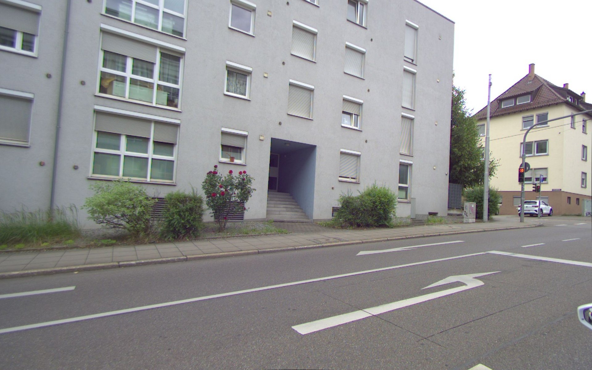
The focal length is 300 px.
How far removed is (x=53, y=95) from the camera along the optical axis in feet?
32.1

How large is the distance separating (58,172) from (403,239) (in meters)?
11.7

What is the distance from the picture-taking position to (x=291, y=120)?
14.3 meters

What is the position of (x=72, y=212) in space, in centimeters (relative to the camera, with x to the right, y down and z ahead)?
(-749, 82, 1005)

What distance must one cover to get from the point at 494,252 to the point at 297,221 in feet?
26.5

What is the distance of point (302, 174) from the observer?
15.9 m

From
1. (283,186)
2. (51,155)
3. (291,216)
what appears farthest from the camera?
(283,186)

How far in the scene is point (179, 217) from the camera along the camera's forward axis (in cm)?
930

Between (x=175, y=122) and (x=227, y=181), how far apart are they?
11.5 feet

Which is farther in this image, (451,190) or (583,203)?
(583,203)

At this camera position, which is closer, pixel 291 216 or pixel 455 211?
pixel 291 216

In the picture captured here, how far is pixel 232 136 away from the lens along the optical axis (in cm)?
1299

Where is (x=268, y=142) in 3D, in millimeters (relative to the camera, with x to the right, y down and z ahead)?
(-1345, -1932, 13686)

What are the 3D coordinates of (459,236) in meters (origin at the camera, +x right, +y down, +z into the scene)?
(5.91, 1.74, 11.11)

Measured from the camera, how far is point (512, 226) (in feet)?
49.7

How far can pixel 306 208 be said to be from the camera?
1522cm

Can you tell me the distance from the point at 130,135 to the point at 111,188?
3300 millimetres

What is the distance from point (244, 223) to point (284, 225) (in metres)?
1.64

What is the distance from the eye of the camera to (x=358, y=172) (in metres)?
16.5

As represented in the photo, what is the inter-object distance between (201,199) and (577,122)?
42379 millimetres

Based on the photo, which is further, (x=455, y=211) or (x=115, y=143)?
(x=455, y=211)

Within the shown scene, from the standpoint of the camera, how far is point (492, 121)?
36856mm

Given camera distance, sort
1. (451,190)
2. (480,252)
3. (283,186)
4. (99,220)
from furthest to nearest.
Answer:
(451,190) > (283,186) > (99,220) > (480,252)
